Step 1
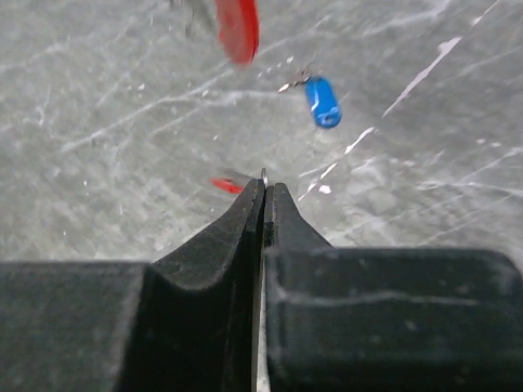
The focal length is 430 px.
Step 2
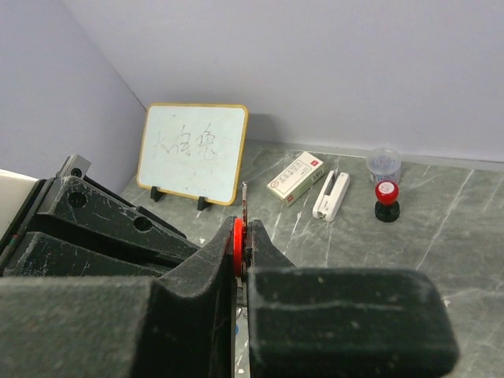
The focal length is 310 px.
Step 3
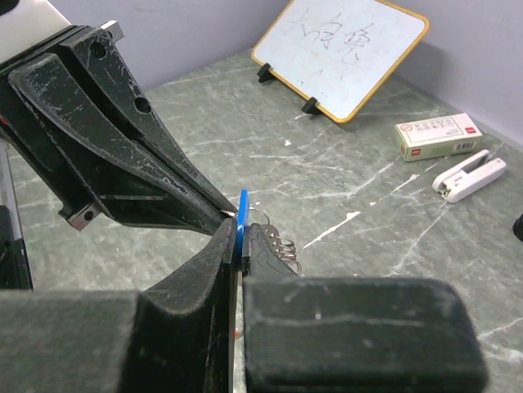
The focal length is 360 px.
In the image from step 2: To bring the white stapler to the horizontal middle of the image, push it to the left.
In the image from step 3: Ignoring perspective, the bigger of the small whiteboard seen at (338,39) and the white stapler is the small whiteboard.
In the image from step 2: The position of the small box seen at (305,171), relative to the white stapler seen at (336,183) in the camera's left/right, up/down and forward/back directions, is 55 mm left, 24 mm up and 31 mm forward.
